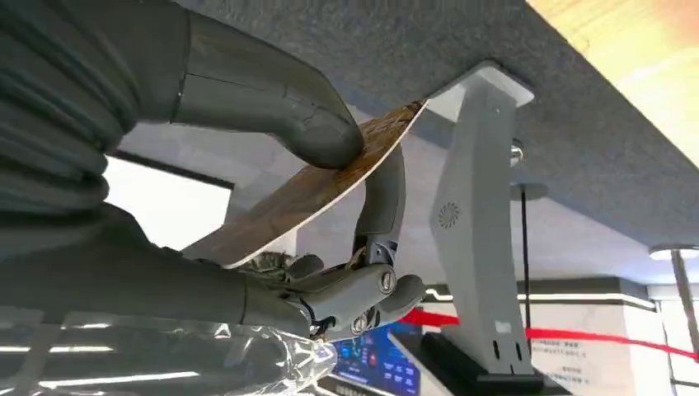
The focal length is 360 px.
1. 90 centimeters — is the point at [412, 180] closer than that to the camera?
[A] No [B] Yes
A
